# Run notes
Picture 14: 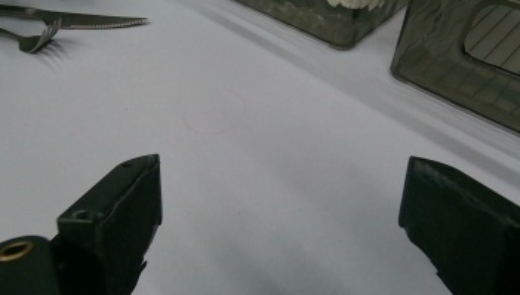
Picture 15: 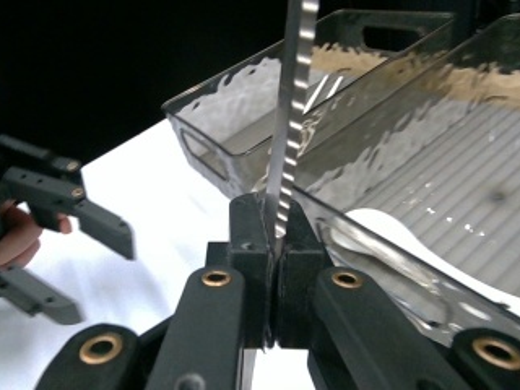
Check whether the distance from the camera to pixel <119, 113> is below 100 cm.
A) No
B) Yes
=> B
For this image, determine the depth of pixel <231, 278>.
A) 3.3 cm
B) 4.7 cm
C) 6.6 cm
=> C
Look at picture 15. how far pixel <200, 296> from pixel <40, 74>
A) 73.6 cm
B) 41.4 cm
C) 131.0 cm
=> A
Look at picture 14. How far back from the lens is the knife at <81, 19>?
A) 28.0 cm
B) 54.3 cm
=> A
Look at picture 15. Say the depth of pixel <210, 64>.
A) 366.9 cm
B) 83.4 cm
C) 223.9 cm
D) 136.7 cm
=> B
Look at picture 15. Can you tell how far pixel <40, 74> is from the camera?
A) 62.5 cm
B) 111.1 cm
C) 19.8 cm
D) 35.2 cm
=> A
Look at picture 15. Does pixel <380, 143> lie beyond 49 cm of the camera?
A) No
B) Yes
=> A
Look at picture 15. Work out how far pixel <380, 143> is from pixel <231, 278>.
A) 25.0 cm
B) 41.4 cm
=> A
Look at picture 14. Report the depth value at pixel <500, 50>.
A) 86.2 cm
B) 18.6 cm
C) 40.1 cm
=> B
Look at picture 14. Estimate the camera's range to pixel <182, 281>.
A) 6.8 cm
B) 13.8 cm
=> B
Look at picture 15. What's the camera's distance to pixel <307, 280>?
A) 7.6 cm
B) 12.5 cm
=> A
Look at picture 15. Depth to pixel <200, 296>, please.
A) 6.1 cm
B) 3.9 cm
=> A
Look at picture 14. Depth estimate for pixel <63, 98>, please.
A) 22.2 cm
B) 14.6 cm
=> A
